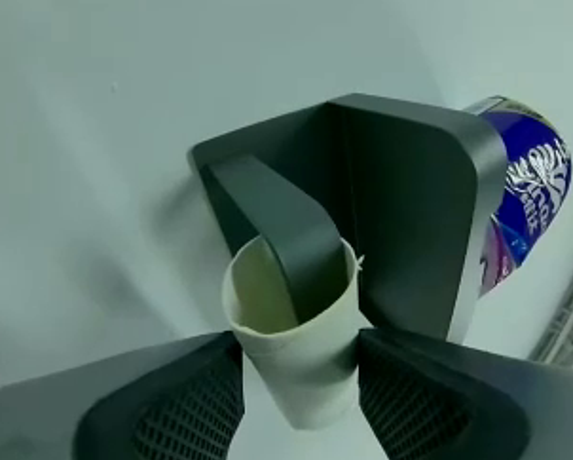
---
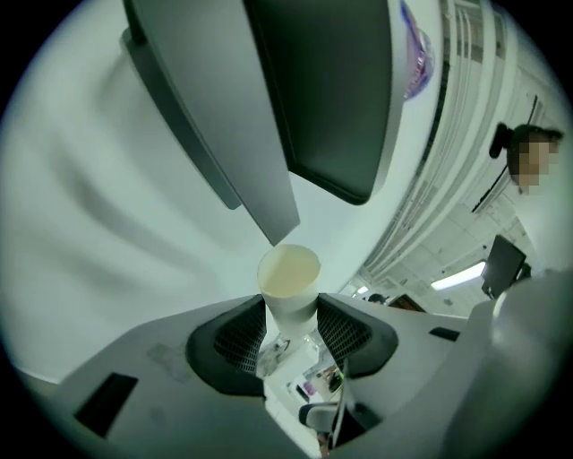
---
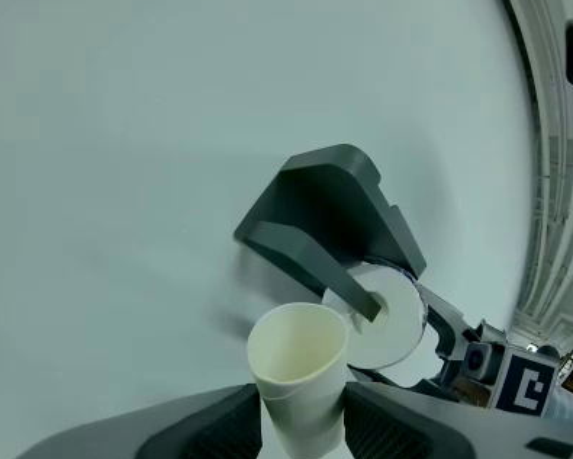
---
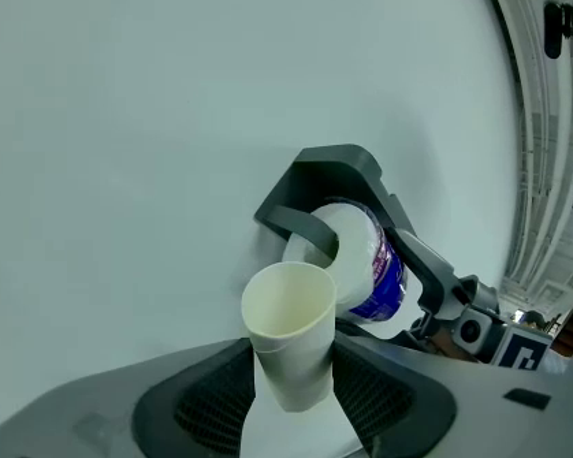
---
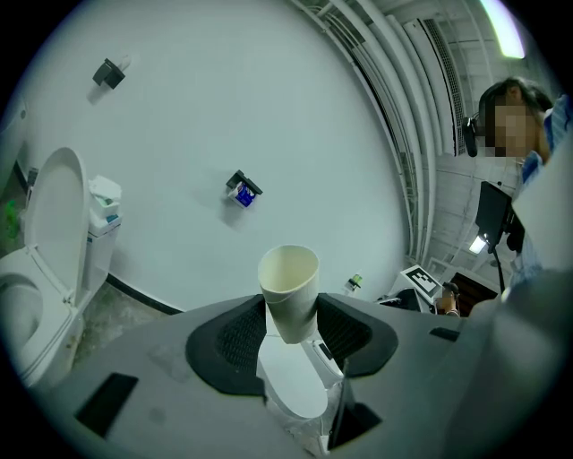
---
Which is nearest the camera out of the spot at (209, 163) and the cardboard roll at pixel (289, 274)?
cardboard roll at pixel (289, 274)

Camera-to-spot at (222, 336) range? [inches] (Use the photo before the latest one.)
9.4

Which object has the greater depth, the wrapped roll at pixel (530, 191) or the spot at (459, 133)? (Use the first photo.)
wrapped roll at pixel (530, 191)

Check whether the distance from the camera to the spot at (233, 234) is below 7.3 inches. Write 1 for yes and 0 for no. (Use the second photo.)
1

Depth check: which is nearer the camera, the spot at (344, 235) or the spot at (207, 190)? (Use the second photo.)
spot at (207, 190)

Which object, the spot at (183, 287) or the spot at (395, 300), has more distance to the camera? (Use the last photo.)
spot at (183, 287)

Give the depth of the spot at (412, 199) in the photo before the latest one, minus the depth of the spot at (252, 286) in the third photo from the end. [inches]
5.1

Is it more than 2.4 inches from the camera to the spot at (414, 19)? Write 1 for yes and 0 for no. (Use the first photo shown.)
1

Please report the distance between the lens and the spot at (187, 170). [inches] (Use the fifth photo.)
21.9

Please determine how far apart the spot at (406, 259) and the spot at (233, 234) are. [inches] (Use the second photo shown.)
116.7

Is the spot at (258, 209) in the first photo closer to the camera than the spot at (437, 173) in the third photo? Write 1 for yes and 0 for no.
1

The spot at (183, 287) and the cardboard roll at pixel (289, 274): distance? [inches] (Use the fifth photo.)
39.5

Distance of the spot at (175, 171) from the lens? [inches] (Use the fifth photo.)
20.8

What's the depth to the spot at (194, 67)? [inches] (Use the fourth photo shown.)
6.0

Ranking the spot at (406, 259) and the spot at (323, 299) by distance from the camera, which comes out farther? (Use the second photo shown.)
spot at (406, 259)

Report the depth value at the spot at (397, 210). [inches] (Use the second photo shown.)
60.3

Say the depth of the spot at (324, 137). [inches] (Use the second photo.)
3.0

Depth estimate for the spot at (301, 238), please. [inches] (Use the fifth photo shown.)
40.6

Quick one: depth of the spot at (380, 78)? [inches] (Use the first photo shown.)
5.7

